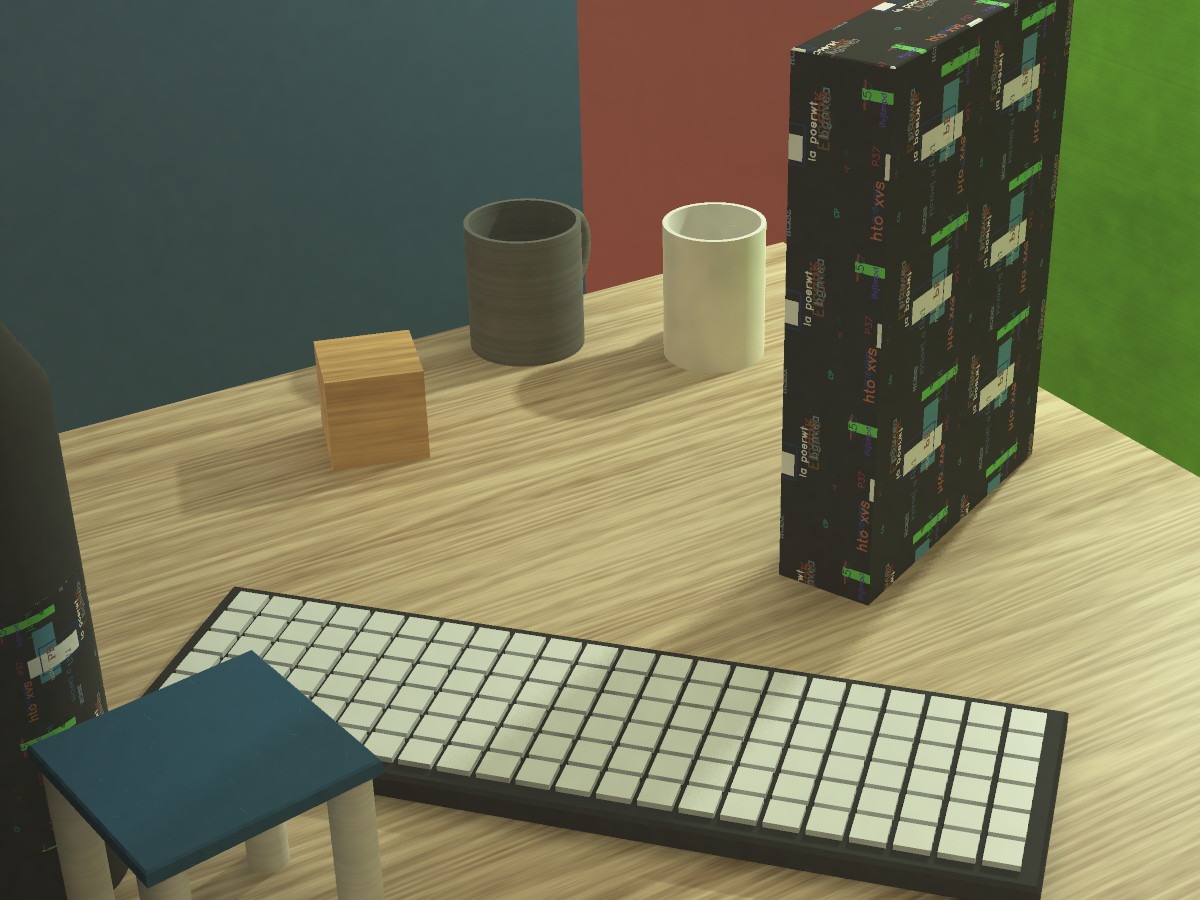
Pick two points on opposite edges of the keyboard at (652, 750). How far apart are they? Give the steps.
True span ~ 43.2 cm
Edge pixels: (158, 676), (1053, 811)
Span in the image = sqrt((1053 - 158)**2 + (811 - 676)**2) = 905 px
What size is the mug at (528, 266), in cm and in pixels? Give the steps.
True span ~ 11.5 cm
Edge pixels: (524, 199), (535, 365)
Span in the image = sqrt((535 - 524)**2 + (365 - 199)**2) = 166 px
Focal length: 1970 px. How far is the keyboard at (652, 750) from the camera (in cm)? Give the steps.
Depth = focal length * true span / span in the image = 1970 * 43.2 / 905 = 94.0 cm
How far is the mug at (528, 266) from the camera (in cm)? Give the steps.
Depth = focal length * true span / span in the image = 1970 * 11.5 / 166 = 136.5 cm
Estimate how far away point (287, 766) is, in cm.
76.3
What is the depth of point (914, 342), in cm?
99.3
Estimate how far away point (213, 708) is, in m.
0.80
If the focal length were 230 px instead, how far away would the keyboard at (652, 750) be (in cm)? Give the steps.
Depth = focal length * true span / span in the image = 230 * 43.2 / 905 = 11.0 cm
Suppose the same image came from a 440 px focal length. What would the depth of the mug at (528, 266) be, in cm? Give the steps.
Depth = focal length * true span / span in the image = 440 * 11.5 / 166 = 30.5 cm
